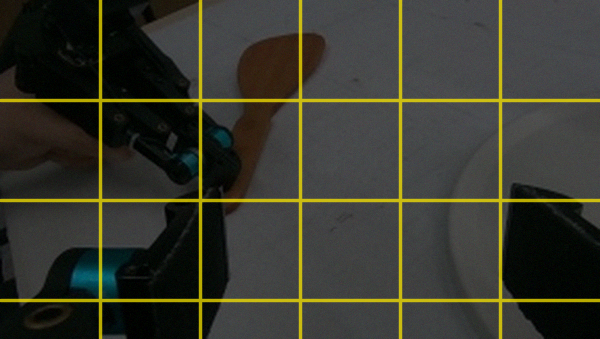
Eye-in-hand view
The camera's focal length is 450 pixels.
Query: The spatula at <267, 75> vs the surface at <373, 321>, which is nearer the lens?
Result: the surface at <373, 321>
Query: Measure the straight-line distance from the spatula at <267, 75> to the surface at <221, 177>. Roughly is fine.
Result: 141 mm
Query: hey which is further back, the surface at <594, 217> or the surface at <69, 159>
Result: the surface at <69, 159>
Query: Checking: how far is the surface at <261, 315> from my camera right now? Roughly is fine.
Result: 203 mm
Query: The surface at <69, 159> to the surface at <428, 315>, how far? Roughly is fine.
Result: 244 mm
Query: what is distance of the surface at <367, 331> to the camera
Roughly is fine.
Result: 183 mm
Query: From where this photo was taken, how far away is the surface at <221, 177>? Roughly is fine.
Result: 260 mm
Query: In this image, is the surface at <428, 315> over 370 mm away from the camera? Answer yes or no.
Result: no
